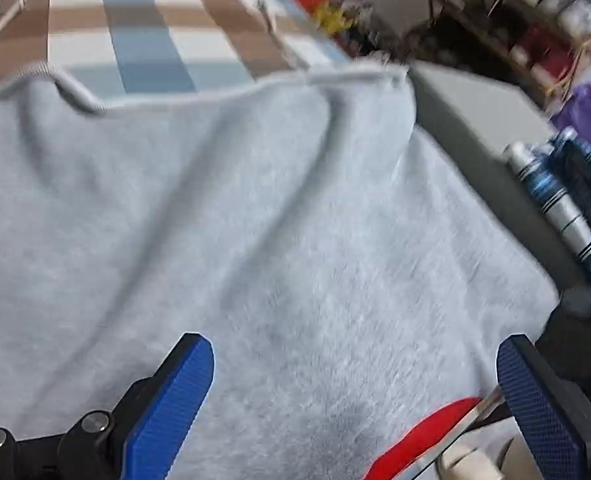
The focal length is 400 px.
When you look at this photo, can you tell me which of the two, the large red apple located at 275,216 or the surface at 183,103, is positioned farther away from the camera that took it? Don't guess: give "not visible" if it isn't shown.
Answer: not visible
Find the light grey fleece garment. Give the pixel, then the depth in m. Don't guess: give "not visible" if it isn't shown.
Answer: 147,220, 0.209 meters
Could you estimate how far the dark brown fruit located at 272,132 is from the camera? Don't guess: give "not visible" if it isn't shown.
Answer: not visible
